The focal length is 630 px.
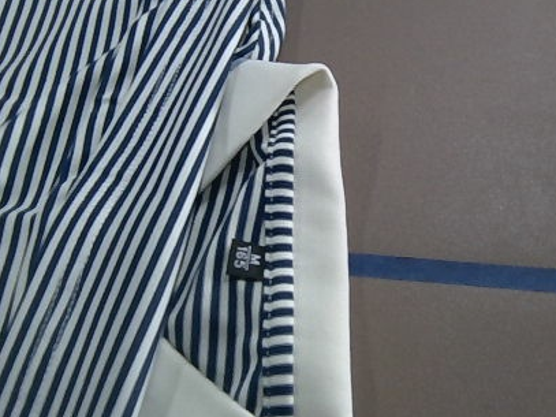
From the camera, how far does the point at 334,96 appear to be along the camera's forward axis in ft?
0.870

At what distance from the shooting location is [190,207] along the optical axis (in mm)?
246

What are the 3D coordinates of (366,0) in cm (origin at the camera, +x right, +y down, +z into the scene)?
(4.5, -10.5, 31.7)

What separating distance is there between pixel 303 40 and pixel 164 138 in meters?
0.090

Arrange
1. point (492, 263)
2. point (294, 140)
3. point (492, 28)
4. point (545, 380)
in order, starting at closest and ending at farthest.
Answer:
1. point (545, 380)
2. point (492, 263)
3. point (294, 140)
4. point (492, 28)

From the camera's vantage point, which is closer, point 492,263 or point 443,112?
point 492,263

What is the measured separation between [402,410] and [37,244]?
0.149 meters

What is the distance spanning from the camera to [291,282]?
0.753 feet

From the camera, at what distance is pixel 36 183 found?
10.60 inches

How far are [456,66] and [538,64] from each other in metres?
0.038

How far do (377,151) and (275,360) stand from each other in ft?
0.336

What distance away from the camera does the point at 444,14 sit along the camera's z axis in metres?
0.307

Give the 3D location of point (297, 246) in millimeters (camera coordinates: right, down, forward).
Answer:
(7, 14, 236)

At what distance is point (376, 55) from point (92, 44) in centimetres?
13.3

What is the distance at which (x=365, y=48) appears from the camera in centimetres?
30.1

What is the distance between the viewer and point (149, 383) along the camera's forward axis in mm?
220

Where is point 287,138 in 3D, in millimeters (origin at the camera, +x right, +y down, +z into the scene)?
(4, -28, 256)

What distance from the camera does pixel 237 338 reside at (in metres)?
0.223

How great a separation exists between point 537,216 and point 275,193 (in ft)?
0.343

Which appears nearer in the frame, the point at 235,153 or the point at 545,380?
the point at 545,380

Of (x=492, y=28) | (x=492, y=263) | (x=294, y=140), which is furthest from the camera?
(x=492, y=28)

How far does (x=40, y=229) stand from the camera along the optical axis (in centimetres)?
25.3

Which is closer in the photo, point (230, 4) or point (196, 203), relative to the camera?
point (196, 203)
